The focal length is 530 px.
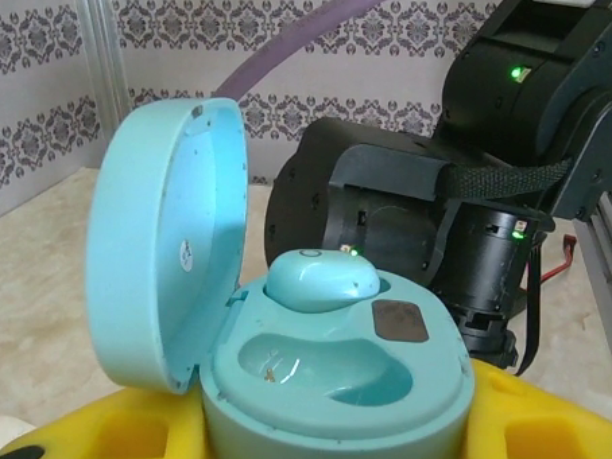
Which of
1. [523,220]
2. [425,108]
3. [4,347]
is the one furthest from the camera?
[425,108]

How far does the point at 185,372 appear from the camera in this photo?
73 mm

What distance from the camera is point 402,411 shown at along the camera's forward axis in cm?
6.5

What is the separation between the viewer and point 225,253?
103mm

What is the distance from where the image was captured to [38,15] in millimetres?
708

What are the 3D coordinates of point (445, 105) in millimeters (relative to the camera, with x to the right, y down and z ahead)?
(68, -61, 253)

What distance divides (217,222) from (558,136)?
158 millimetres

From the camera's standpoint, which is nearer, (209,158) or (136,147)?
(136,147)

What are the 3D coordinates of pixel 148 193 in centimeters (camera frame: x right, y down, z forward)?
(-1.7, -0.4, 5.8)

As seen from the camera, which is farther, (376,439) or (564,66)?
(564,66)

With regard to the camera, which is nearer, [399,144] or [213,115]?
[213,115]

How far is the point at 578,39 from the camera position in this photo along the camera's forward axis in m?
0.198

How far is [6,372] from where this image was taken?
0.447 m

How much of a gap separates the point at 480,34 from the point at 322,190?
11.8 cm

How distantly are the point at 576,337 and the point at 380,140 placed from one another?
0.346 m

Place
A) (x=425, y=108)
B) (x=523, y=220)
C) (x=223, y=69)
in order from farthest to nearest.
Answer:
1. (x=223, y=69)
2. (x=425, y=108)
3. (x=523, y=220)

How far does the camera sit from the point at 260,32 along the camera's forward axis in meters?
0.737

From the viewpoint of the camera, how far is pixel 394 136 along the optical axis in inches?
8.68

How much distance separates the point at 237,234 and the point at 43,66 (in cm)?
74.7

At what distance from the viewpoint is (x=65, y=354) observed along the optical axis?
0.464 m

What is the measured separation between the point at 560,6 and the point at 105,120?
0.776m

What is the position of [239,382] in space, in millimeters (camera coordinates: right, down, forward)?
(-9, 20, 70)

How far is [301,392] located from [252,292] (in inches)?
1.25
